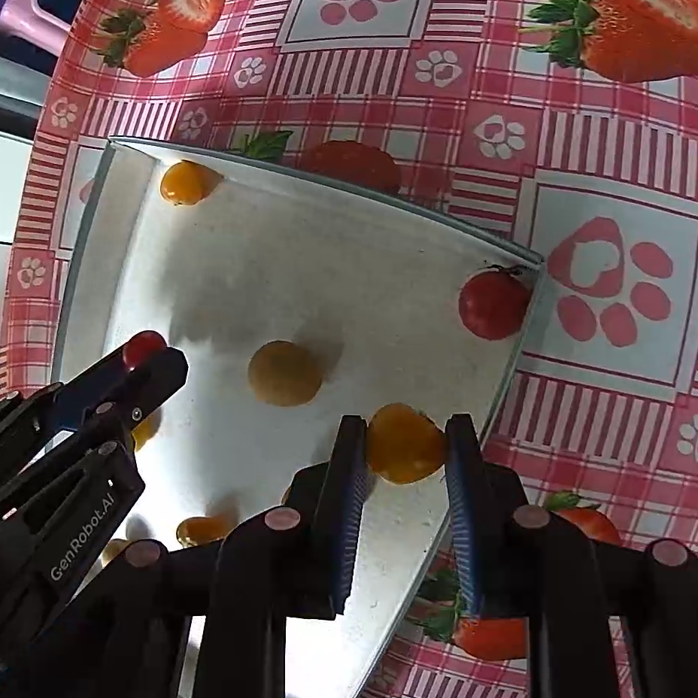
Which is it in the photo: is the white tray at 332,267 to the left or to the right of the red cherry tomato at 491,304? left
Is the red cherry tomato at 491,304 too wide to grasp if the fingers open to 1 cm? Yes
